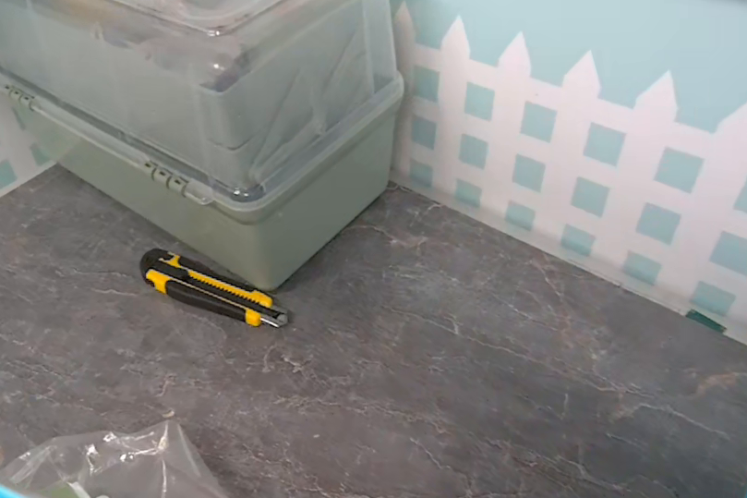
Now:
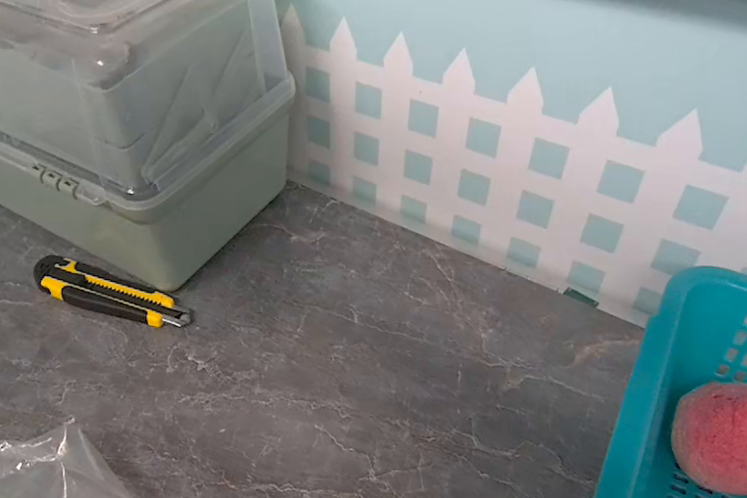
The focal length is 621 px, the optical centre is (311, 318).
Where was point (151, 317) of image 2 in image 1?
[250, 315]
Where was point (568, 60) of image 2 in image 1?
[710, 65]
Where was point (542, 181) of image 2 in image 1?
[669, 194]
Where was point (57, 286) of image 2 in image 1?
[161, 280]
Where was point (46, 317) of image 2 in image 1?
[150, 309]
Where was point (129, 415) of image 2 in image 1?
[226, 413]
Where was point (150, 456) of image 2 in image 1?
[245, 456]
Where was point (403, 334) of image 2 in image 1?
[507, 349]
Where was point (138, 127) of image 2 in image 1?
[249, 130]
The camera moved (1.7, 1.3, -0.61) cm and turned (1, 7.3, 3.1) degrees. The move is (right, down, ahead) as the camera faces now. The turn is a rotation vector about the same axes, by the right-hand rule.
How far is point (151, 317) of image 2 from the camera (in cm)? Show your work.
Match in image 1: (250, 315)
Lens distortion: small
Without the rotation = (250, 315) rotated by (-1, -7.3, -3.1) degrees = (169, 331)
Parallax in x = 169 − 151 = 18 px
Pixels from centre = 169 − 311 = -142 px
Depth = (focal length × move right − pixels from centre × move ahead) / parallax = (621 × 1.7 − (-142) × (-0.61)) / 18 = (1055.7 − 86.62) / 18 = 969.08 / 18 = 53.8 cm
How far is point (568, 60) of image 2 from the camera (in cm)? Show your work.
Match in image 1: (710, 65)
Lens distortion: small, but non-square pixels can throw off triangulation
Estimated depth ≈ 48.5 cm
